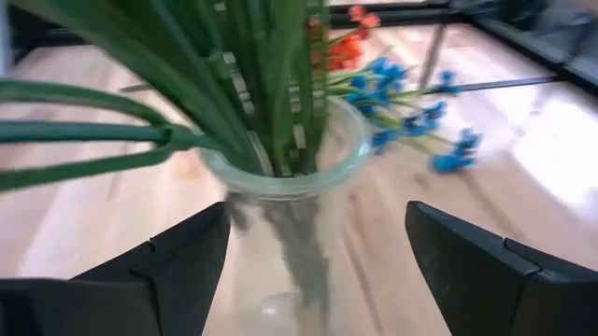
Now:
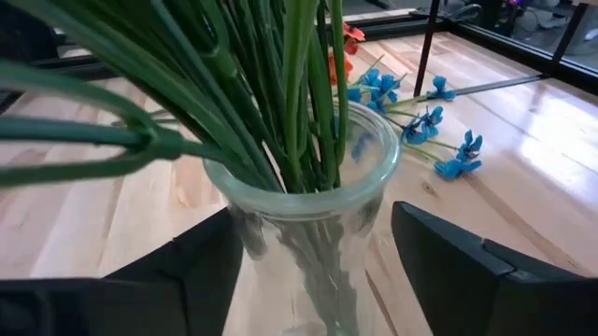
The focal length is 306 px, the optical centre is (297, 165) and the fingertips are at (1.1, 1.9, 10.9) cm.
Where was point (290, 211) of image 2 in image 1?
[271, 192]
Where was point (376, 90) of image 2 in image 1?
[383, 78]
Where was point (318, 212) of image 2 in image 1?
[296, 193]
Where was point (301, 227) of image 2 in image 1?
[281, 206]
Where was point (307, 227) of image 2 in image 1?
[287, 206]
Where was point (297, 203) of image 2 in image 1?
[278, 185]
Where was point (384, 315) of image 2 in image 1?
[360, 288]
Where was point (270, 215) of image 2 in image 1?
[255, 195]
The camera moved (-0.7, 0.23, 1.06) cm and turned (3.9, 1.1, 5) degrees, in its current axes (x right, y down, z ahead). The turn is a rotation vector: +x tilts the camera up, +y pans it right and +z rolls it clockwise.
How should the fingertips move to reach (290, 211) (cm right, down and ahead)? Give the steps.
Match in image 1: (271, 192)
Lens distortion: small
With the camera's turn undone = (271, 192) rotated by (-3.9, -1.1, -5) degrees = (268, 216)
Shift in x = 268 - 290 = -22 px
Pixels from centre = 268 - 297 = -29 px
Depth = (focal length × move right - pixels from centre × move ahead) / shift = (306 × (-0.7) - (-29) × 1.06) / (-22) = (-214.2 - (-30.74)) / (-22) = -183.46 / (-22) = 8.3 cm
Right of the camera = (x - centre x) × depth / focal length = (290 - 297) × 8.3 / 306 = -0.2 cm
Down from the camera = (y - centre y) × depth / focal length = (211 - 165) × 8.3 / 306 = 1.2 cm
Offset = (right, down, depth) - fingertips = (-0.2, 1.2, 8.3) - (1.1, 1.9, 10.9) = (-1.3, -0.7, -2.6) cm
Is that point where the fingertips would close? maybe
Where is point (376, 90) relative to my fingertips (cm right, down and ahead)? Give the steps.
Match in image 1: (383, 78)
Lens distortion: small
With the camera's turn undone = (383, 78) rotated by (-3.9, -1.1, -5) degrees = (368, 94)
Shift in x = 368 - 376 = -8 px, too small to triangulate
Depth by eye ≈ 33.1 cm
Right of the camera = (x - centre x) × depth / focal length = (376 - 297) × 33.1 / 306 = 8.5 cm
Down from the camera = (y - centre y) × depth / focal length = (90 - 165) × 33.1 / 306 = -8.1 cm
Offset = (right, down, depth) - fingertips = (8.5, -8.1, 33.1) - (1.1, 1.9, 10.9) = (7.4, -10.0, 22.2) cm
Is that point where the fingertips would close? no
